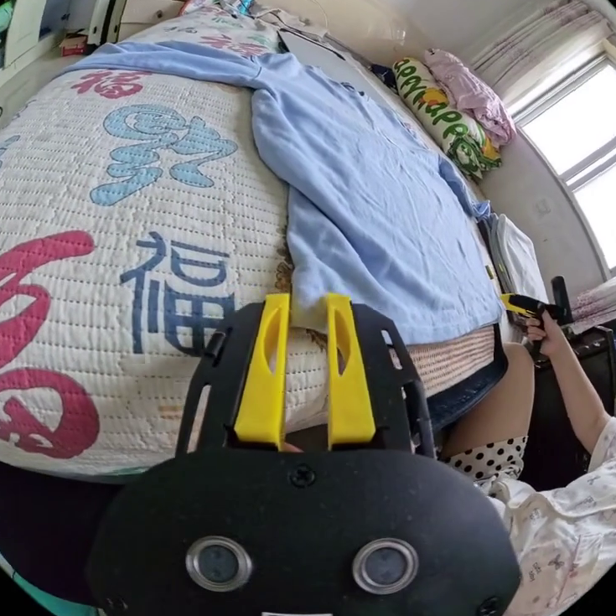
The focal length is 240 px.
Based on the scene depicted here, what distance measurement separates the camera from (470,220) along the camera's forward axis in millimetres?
1135

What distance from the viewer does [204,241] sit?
0.954 ft

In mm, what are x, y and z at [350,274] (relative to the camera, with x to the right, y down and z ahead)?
(69, -54, 373)

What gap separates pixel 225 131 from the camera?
393 mm

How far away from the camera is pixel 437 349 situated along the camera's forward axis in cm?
47.8

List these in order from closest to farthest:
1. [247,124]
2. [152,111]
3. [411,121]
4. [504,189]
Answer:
[152,111], [247,124], [411,121], [504,189]

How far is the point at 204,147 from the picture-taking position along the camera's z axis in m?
0.344

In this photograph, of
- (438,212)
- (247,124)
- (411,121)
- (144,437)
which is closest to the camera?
(144,437)

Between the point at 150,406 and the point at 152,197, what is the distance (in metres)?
0.271

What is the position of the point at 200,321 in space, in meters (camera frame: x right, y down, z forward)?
(-0.122, 0.016, 0.252)

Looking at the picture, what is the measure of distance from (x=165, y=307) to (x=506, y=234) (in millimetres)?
1664

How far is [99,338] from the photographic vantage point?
7.12 inches

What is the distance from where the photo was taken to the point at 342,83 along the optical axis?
79.0cm

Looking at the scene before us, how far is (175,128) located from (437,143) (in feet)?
8.450

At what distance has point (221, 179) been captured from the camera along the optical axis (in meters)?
0.340

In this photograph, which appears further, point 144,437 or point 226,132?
point 226,132

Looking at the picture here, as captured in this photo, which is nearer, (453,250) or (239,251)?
(239,251)

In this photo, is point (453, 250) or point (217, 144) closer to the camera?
point (217, 144)

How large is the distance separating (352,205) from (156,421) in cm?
48.0

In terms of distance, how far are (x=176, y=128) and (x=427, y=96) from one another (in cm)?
287.0

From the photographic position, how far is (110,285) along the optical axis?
0.200m

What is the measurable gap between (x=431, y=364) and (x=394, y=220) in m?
0.335

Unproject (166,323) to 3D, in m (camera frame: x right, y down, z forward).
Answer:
(-0.153, 0.019, 0.228)
